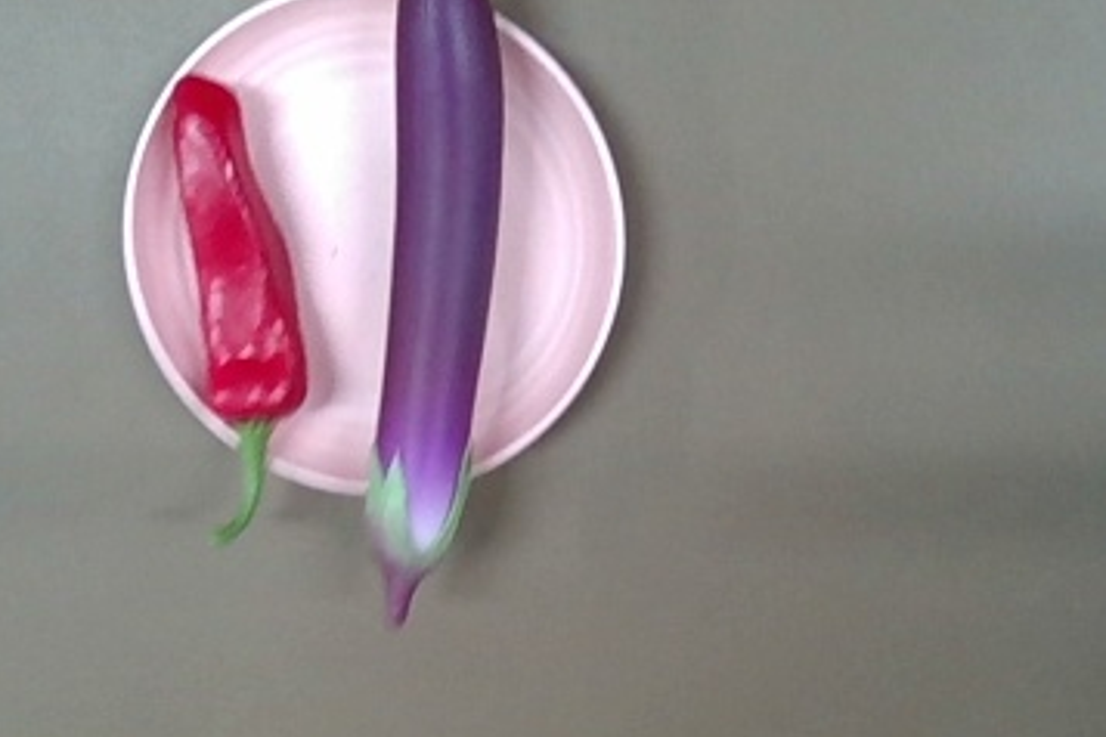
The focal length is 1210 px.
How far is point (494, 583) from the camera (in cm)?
52.0
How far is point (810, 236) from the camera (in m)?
0.478
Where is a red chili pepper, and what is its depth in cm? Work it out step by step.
Location: (249, 308)
Endpoints: (220, 84), (264, 472)
Span in pixels = sqrt((264 - 220)^2 + (472 - 84)^2) = 390 px
Physical span ≈ 15.0 cm
Distance = focal length * physical span / span in pixels = 1210 * 15.0 / 390 = 46.5 cm
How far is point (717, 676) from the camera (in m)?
0.520
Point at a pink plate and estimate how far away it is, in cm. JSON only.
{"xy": [311, 60], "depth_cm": 47.4}
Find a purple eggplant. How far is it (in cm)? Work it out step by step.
Location: (447, 91)
Endpoints: (393, 281), (492, 287)
Span in pixels = sqrt((492 - 393)^2 + (287 - 281)^2) = 99 px
Physical span ≈ 3.6 cm
Distance = focal length * physical span / span in pixels = 1210 * 3.6 / 99 = 44.0 cm
